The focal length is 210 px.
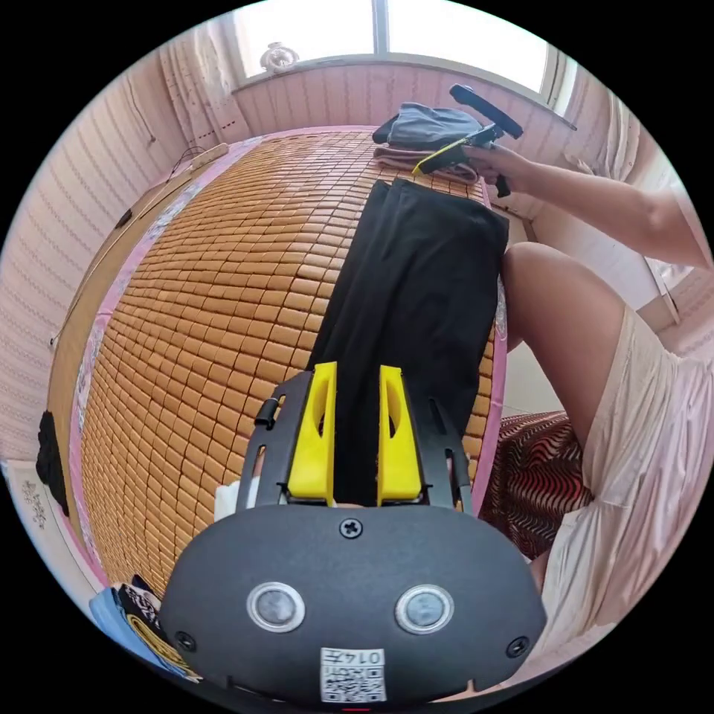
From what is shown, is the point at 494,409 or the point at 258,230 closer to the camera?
the point at 494,409

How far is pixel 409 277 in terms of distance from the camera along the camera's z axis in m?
0.266

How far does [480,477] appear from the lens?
226 mm

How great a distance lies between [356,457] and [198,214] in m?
0.704

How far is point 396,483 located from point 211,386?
297 millimetres

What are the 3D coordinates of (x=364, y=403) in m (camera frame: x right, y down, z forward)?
(0.005, 0.042, 0.228)

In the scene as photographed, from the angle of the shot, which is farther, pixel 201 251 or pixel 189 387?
pixel 201 251

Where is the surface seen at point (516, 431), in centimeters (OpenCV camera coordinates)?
(40.7, 17.1, 43.8)

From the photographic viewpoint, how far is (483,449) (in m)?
0.228

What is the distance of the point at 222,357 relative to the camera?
0.268 m

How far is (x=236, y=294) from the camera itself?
0.294m

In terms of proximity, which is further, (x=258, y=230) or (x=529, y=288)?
(x=258, y=230)

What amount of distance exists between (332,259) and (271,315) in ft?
0.409

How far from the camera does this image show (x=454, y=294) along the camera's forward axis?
258mm

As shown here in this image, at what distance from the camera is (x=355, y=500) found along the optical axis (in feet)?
0.667

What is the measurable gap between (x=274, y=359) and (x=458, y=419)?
0.238 m

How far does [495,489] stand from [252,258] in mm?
726

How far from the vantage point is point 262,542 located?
39 mm

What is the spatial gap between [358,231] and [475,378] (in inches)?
11.20

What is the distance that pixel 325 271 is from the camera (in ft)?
0.956

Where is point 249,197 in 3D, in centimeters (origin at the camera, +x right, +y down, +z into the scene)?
(-27.5, -41.7, 38.0)
